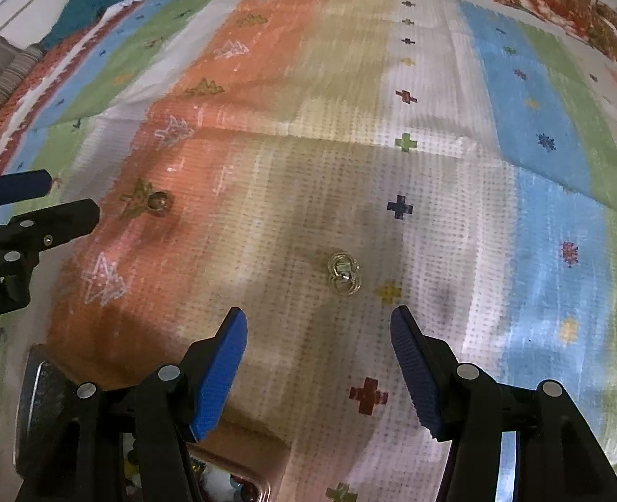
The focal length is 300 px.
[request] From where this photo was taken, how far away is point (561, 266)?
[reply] Approximately 0.16 meters.
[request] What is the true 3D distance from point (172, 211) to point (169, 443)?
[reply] My estimate is 0.18 meters.
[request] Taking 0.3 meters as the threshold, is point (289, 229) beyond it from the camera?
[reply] no
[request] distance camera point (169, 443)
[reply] About 0.05 meters from the camera.
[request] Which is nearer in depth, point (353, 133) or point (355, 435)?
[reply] Closer: point (355, 435)
